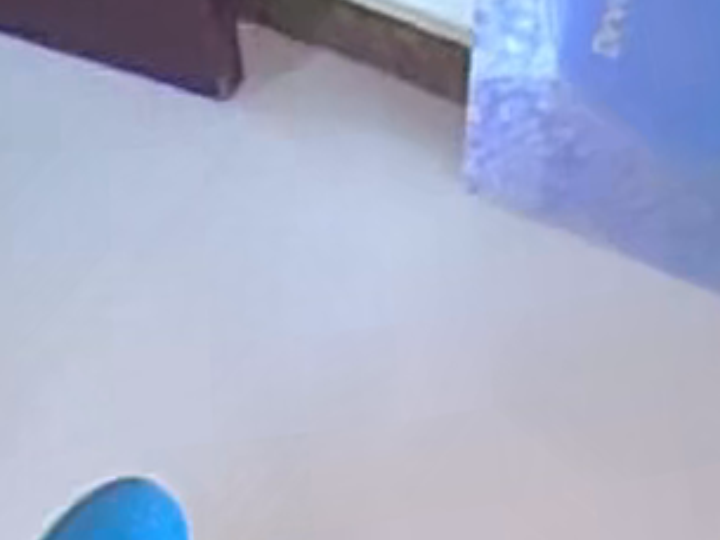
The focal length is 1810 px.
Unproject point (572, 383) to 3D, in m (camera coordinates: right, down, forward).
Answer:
(0.204, 0.110, 1.751)

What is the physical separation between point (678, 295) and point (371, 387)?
1.034 feet

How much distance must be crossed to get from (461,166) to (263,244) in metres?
0.208

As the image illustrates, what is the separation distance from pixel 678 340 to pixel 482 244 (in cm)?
21.0

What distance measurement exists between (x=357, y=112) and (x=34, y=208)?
312 millimetres

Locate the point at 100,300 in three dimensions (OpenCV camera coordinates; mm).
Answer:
(-243, 28, 1772)

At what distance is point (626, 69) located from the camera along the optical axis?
1553 millimetres

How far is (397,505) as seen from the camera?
1800 millimetres

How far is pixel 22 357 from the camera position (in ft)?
5.802

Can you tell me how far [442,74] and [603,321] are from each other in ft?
0.925

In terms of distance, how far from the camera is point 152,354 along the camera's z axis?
70.21 inches

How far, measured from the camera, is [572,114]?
1.611 metres

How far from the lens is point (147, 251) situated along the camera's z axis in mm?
1767

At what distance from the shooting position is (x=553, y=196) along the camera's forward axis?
5.530 feet

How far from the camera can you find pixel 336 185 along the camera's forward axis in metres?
1.759

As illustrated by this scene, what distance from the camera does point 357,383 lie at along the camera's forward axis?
1795 millimetres

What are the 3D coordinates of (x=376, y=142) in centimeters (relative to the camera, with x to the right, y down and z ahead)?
(1.6, -12.2, 174.4)

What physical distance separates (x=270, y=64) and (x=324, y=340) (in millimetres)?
274
